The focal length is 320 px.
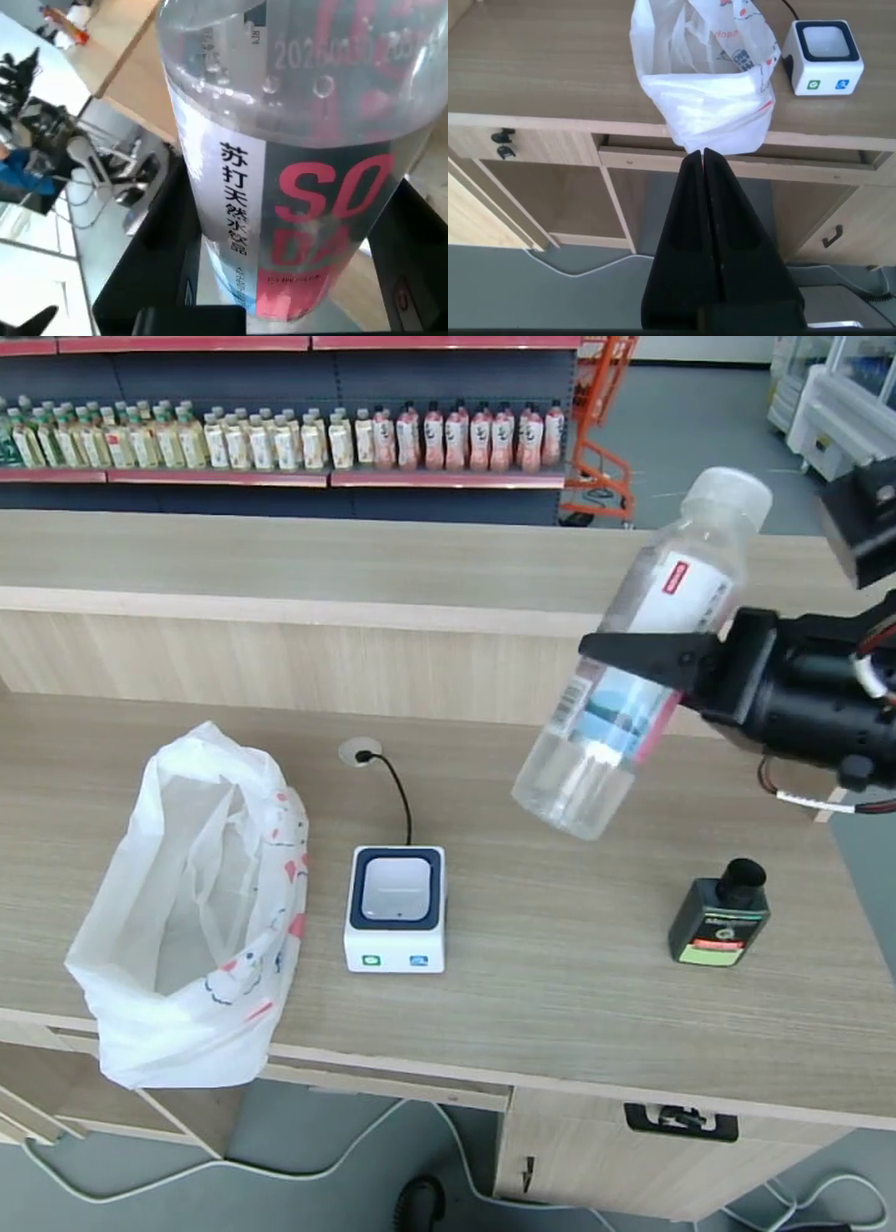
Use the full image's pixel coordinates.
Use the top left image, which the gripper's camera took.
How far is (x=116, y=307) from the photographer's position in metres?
0.070

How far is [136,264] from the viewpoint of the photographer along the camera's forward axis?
8.0 cm

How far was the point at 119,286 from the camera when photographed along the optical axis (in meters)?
0.075

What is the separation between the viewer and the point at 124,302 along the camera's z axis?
71 millimetres
